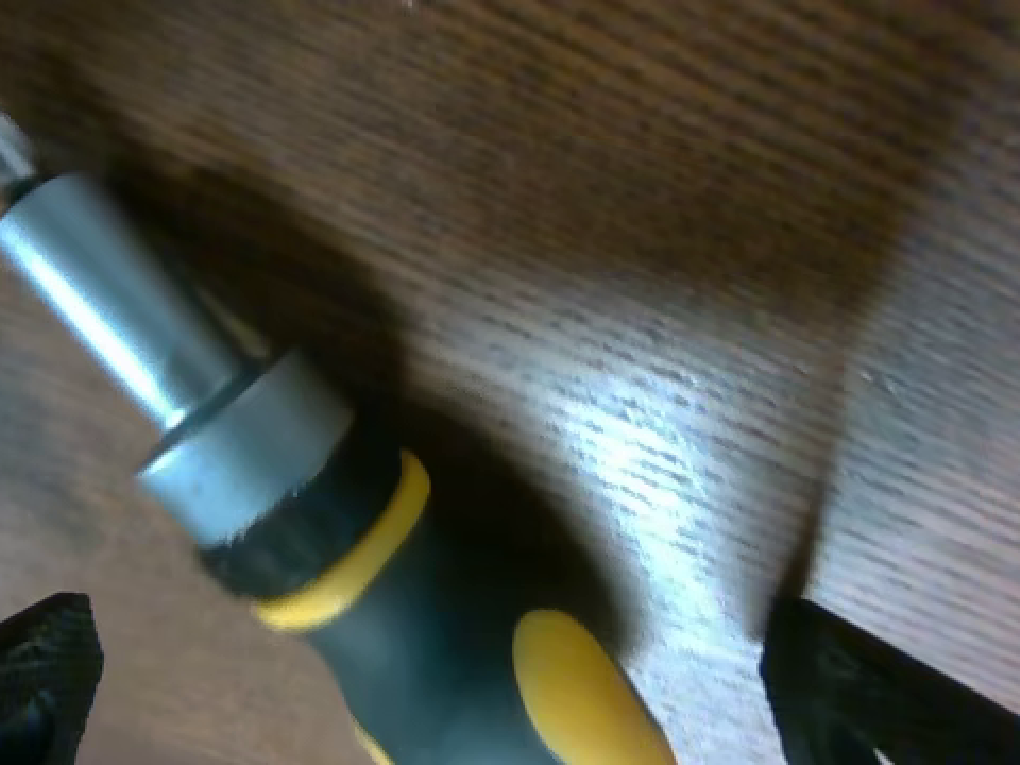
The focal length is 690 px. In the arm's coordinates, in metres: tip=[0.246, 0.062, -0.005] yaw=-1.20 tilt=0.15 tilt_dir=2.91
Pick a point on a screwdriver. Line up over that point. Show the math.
Screwdriver: at (481, 681)
Where the gripper would land: (433, 582)
Offset right in the picture ~ 0.008 m
Offset up in the picture ~ 0.014 m (measured in the arm's xy plane; from this camera angle, the point appears below the landing spot)
Picture right, in the arm's axes = (cos(yaw), sin(yaw)) = (cos(-1.20), sin(-1.20)) = (0.362, -0.932)
Picture up, in the arm's axes = (-sin(yaw), cos(yaw)) = (0.932, 0.362)
Move = offset right * picture right + offset up * picture up = 0.008 * (0.362, -0.932) + 0.014 * (0.932, 0.362) = (0.016, -0.002) m
Target = tip + move = (0.246, 0.062) + (0.016, -0.002) = (0.262, 0.060) m
Length of the move = sqrt(0.016**2 + (-0.002)**2) = 0.016 m
Lined up before the move (within 0.02 m)? 0.016 < 0.02, so yes
